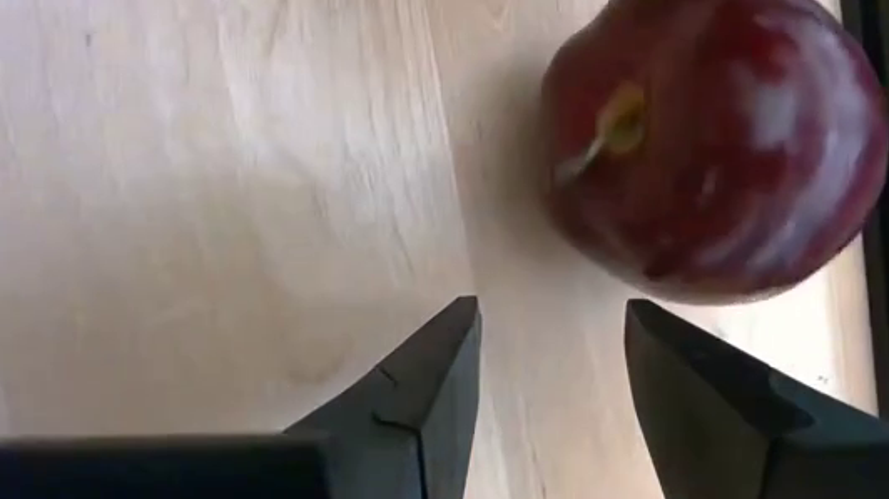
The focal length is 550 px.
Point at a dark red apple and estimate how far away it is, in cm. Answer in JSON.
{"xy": [714, 112], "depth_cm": 9.6}
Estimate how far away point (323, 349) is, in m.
0.122
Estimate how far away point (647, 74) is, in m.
0.101
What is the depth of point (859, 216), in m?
0.110
